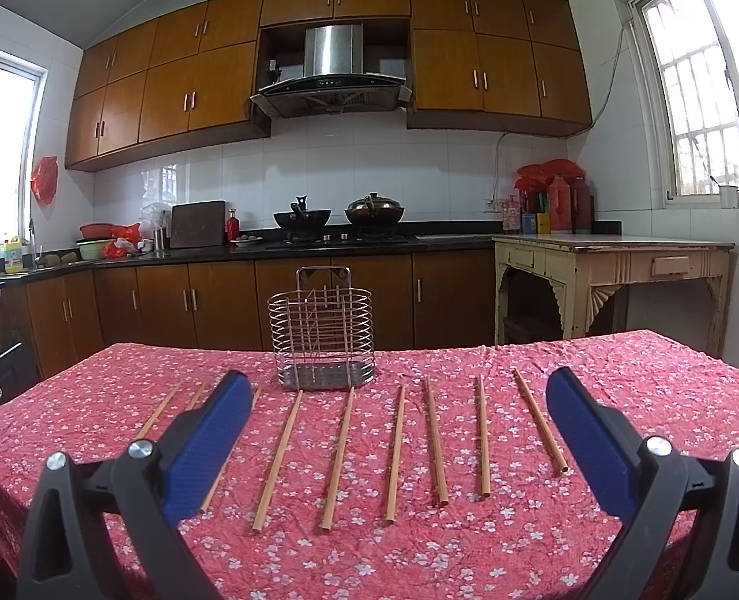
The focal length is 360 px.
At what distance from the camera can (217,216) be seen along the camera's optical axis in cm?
207.1

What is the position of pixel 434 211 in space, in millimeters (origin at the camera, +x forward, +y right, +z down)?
(2110, 400, -546)

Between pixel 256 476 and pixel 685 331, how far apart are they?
1.702 meters

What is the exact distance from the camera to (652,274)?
80.1 cm

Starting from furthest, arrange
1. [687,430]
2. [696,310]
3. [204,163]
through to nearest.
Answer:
[204,163], [696,310], [687,430]

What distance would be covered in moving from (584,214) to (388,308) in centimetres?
127.3

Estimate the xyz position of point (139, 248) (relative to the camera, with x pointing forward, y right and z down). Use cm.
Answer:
(207.0, -160.7, -32.5)

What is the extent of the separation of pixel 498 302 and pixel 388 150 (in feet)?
3.797

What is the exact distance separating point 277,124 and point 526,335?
6.235ft

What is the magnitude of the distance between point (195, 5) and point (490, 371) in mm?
2613

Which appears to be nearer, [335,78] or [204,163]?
[335,78]

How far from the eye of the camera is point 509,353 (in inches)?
23.28

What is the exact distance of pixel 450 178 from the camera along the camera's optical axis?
206.9cm

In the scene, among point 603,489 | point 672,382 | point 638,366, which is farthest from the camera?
point 638,366

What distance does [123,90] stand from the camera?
5.287 feet

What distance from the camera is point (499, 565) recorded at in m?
0.185

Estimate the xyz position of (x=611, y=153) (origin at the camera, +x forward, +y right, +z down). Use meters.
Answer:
(1.518, 1.344, -0.808)

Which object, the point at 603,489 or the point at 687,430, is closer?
the point at 603,489

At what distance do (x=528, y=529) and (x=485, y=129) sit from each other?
7.369 ft

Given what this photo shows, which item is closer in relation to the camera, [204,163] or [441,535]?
[441,535]

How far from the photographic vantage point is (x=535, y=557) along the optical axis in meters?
0.184

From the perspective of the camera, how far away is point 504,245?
1.402 meters

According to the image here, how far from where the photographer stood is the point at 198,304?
1.667 metres
